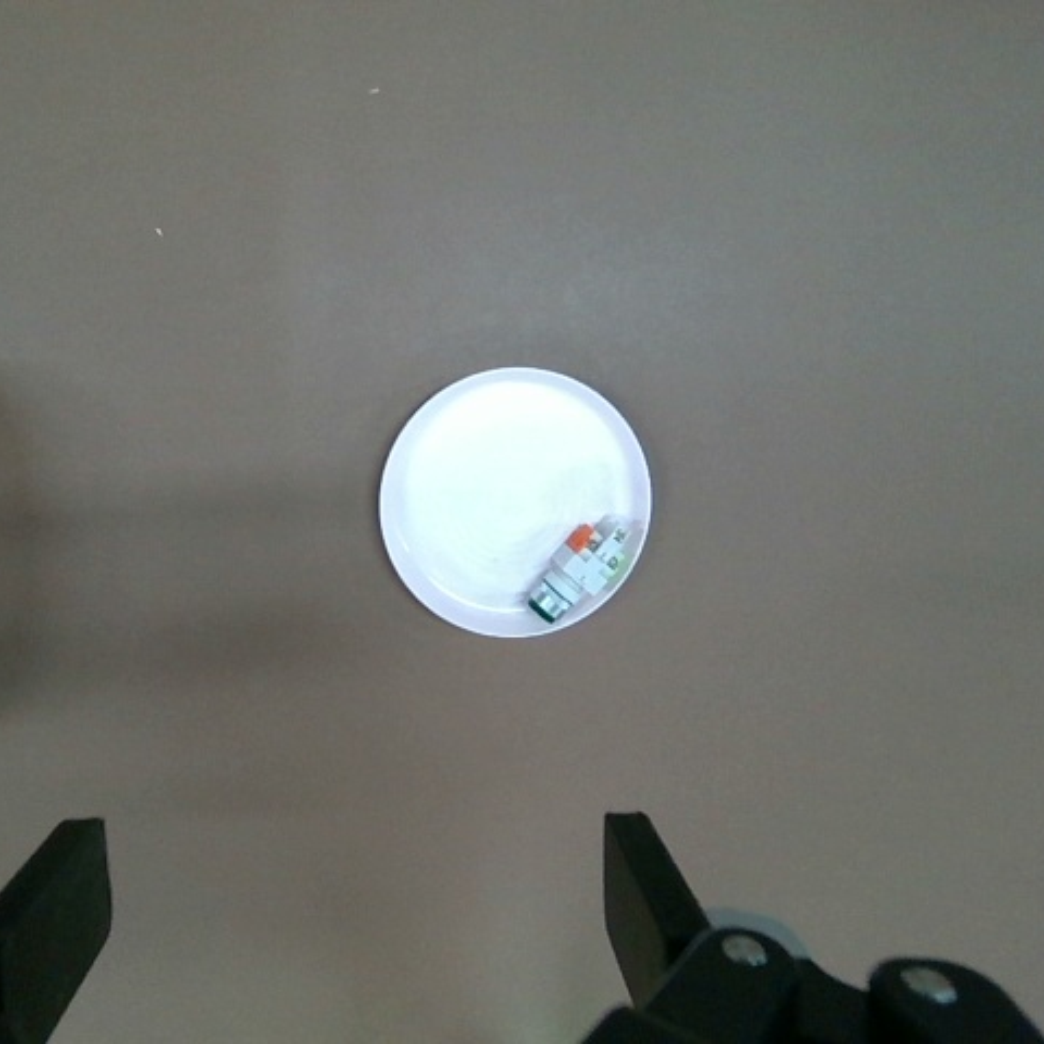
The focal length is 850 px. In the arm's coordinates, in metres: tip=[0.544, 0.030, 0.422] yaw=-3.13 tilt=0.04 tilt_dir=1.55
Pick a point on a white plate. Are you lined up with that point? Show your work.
White plate: at (510, 457)
Where the gripper would land: (390, 519)
Offset right in the image ≈ 0.082 m
Offset up in the image ≈ 0.040 m
Image right, in the arm's axes = (cos(yaw), sin(yaw)) = (cos(-3.13), sin(-3.13)) = (-1.000, -0.012)
Image up, in the arm's axes = (-sin(yaw), cos(yaw)) = (0.012, -1.000)
Move = offset right × image right + offset up × image up = 0.082 × (-1.000, -0.012) + 0.040 × (0.012, -1.000) = (-0.082, -0.041) m
New position = tip + move = (0.544, 0.030) + (-0.082, -0.041) = (0.462, -0.011) m
Length of the move = √((-0.082)² + (-0.041)²) = 0.092 m
Lined up (within 0.02 m)? 0.092 ≥ 0.02, so no
